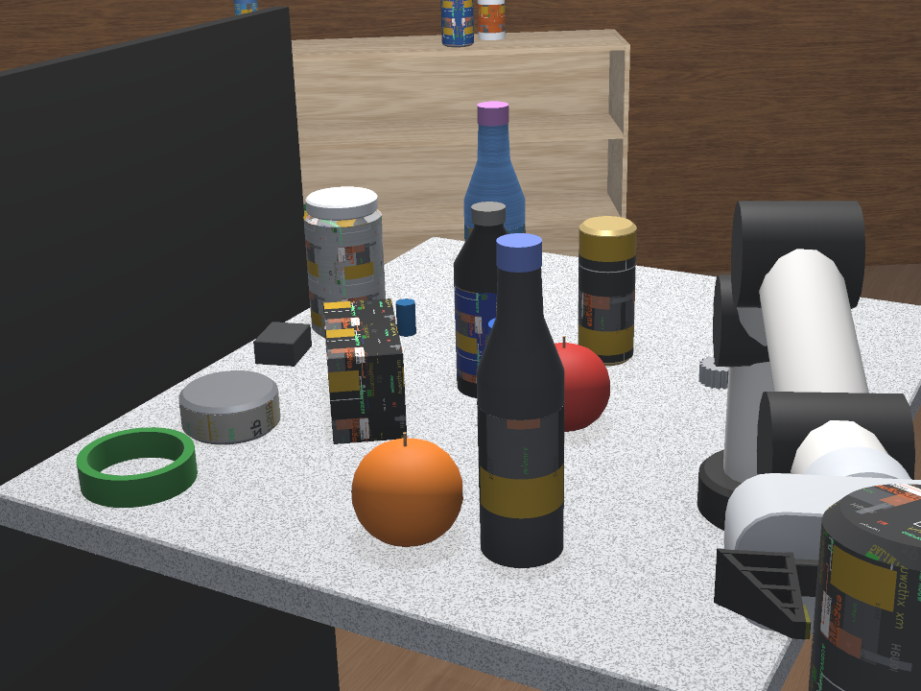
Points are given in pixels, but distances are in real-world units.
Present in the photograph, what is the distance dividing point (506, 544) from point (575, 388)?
0.655 feet

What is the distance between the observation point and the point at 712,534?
3.129ft

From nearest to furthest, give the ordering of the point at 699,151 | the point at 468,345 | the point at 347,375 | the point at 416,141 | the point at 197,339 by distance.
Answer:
the point at 347,375 → the point at 468,345 → the point at 197,339 → the point at 416,141 → the point at 699,151

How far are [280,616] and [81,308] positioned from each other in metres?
0.63

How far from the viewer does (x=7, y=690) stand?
1378 mm

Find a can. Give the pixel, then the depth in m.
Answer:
[607,287], 1.206 m

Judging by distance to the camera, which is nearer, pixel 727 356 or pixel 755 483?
pixel 755 483

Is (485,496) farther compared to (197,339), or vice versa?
(197,339)

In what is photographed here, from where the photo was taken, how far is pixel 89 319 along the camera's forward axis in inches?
55.04

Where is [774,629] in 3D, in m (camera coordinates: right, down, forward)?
(0.122, 0.110, 0.509)

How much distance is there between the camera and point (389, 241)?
3.00m

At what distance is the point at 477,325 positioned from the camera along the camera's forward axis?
3.781 ft

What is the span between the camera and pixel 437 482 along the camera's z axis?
91.5cm

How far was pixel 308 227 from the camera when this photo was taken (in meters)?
1.28

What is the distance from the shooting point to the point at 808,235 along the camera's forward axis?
2.531ft

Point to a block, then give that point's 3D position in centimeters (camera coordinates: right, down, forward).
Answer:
[282,344], at (-17.0, -0.1, 125.1)

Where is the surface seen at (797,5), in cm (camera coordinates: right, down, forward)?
(98.5, -99.3, 382.7)

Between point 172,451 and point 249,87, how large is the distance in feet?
2.09

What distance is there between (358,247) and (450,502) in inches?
16.47
